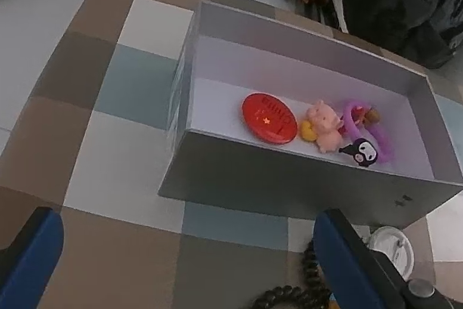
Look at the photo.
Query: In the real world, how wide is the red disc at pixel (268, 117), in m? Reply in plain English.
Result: Width-wise, the red disc at pixel (268, 117) comes in at 0.042 metres.
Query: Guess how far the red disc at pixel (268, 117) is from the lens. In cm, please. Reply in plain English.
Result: The red disc at pixel (268, 117) appears at a camera distance of 24.2 centimetres.
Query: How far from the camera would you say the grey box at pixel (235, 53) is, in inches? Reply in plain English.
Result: Relative to the camera, the grey box at pixel (235, 53) sits at a depth of 9.3 inches.
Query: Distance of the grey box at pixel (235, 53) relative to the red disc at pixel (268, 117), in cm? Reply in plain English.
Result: A straight line from the red disc at pixel (268, 117) to the grey box at pixel (235, 53) would be 4.8 centimetres long.
